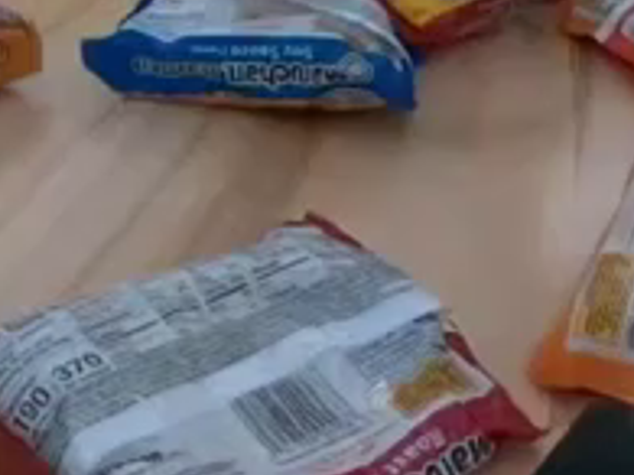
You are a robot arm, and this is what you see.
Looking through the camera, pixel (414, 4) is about 57 centimetres away.
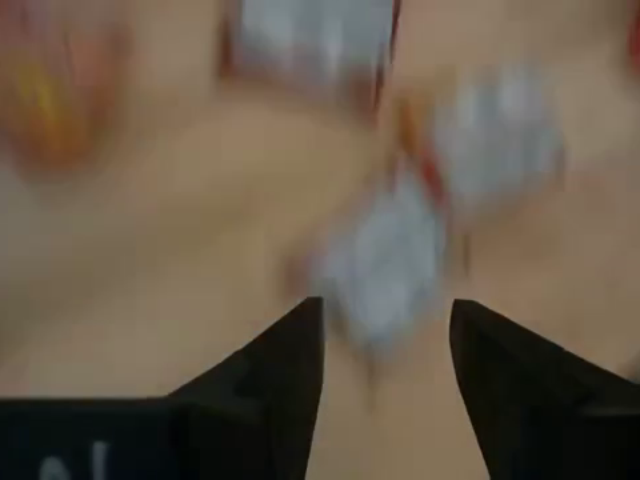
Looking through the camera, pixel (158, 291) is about 32 centimetres away.
